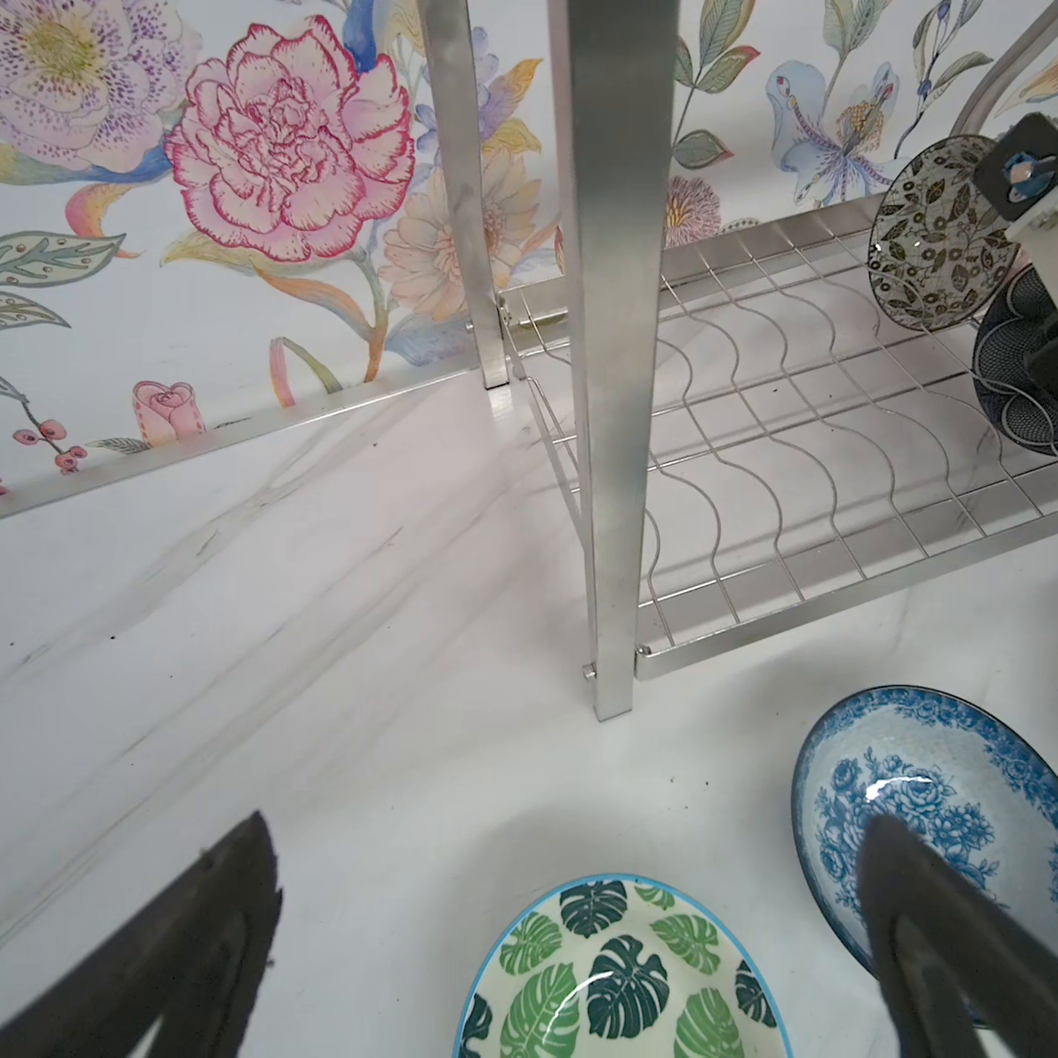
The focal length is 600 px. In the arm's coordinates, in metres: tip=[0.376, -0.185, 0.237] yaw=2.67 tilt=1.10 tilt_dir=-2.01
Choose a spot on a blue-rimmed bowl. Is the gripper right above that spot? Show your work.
Blue-rimmed bowl: at (614, 975)
Going straight down, the gripper lands at: (589, 938)
Gap right in the image ≈ 0.011 m
Gap up in the image ≈ -0.012 m
Image right, in the arm's axes = (cos(yaw), sin(yaw)) = (cos(2.67), sin(2.67)) = (-0.891, 0.454)
Image up, in the arm's axes = (-sin(yaw), cos(yaw)) = (-0.454, -0.891)
Move = gap right × image right + gap up × image up = 0.011 × (-0.891, 0.454) + (-0.012) × (-0.454, -0.891) = (-0.004, 0.016) m
Goal = tip + move = (0.376, -0.185) + (-0.004, 0.016) = (0.372, -0.169) m
Distance to move = √((-0.004)² + 0.016²) = 0.016 m
Lined up (within 0.02 m)? 0.016 < 0.02, so yes
